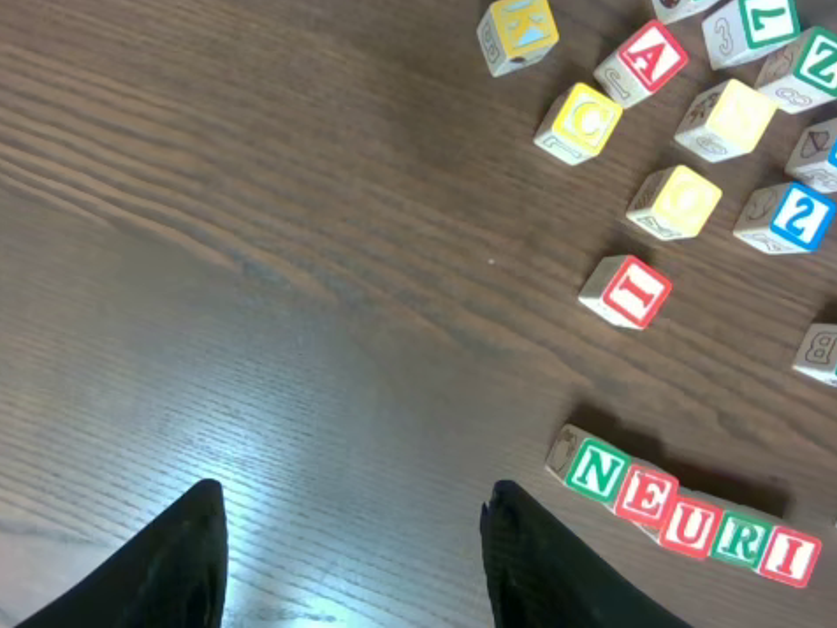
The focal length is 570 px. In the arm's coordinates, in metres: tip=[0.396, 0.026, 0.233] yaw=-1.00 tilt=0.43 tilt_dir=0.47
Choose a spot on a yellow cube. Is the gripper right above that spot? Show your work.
Yellow cube: at (575, 132)
Going straight down, the gripper lands at: (328, 357)
Offset right in the image ≈ 0.130 m
Offset up in the image ≈ 0.125 m
Image right, in the arm's axes = (cos(yaw), sin(yaw)) = (cos(-1.00), sin(-1.00)) = (0.540, -0.841)
Image up, in the arm's axes = (-sin(yaw), cos(yaw)) = (0.841, 0.540)
Move = offset right × image right + offset up × image up = 0.130 × (0.540, -0.841) + 0.125 × (0.841, 0.540) = (0.175, -0.042) m
Target = tip + move = (0.396, 0.026) + (0.175, -0.042) = (0.571, -0.016) m
Length of the move = √(0.175² + (-0.042)²) = 0.180 m
Lined up (within 0.02 m)? 0.180 ≥ 0.02, so no
